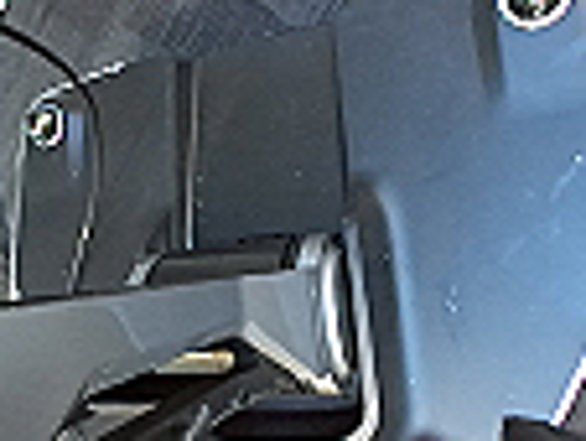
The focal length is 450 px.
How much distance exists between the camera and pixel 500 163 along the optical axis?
1.179 ft

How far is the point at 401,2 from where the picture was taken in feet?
1.358

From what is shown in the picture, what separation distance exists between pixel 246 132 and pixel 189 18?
44.8 cm

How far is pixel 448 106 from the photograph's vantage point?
38.1 cm

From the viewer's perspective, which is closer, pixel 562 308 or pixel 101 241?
pixel 562 308

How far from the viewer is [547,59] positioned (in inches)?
14.24

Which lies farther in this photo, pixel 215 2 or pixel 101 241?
pixel 215 2

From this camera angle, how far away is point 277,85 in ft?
1.544

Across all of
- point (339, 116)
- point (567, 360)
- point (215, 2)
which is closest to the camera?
point (567, 360)

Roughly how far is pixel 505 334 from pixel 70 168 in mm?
475

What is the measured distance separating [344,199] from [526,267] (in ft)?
0.501

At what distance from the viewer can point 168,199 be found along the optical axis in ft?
1.543

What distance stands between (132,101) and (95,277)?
201mm

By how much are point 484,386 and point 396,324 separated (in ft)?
0.244

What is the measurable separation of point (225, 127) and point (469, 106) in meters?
0.245

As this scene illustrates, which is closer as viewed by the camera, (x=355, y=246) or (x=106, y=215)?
(x=355, y=246)

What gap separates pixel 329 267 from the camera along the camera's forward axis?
338 mm

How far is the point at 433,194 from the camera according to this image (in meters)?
0.372

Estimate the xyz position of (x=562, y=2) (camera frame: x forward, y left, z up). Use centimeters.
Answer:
(36.5, -21.5, 17.4)

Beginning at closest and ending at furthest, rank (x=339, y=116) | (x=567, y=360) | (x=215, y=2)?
(x=567, y=360), (x=339, y=116), (x=215, y=2)

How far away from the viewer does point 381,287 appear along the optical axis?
36.3cm

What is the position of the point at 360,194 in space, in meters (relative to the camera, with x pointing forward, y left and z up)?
(0.390, -0.058, 0.022)

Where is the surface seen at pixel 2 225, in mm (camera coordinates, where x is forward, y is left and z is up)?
(938, 617, -11)
